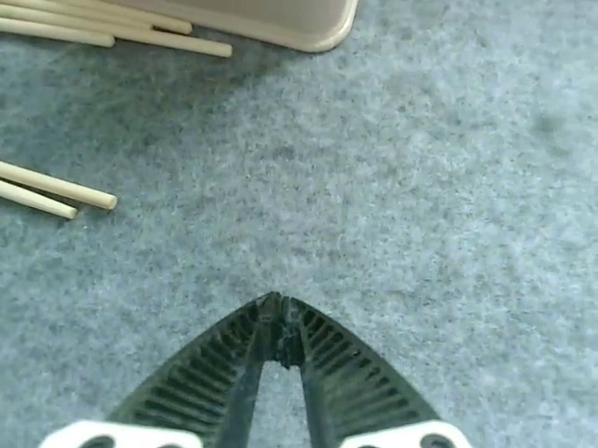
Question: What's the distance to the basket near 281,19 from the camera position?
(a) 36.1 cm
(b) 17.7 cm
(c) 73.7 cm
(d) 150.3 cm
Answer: b

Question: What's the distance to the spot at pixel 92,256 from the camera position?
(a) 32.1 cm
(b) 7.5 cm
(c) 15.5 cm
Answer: c

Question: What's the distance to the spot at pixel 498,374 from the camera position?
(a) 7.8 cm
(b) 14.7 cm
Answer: b

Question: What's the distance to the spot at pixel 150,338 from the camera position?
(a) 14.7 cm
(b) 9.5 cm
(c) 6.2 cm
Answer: a

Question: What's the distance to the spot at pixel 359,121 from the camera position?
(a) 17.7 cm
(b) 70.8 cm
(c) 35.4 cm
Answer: a

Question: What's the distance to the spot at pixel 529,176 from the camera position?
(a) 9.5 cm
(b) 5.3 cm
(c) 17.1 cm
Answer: c

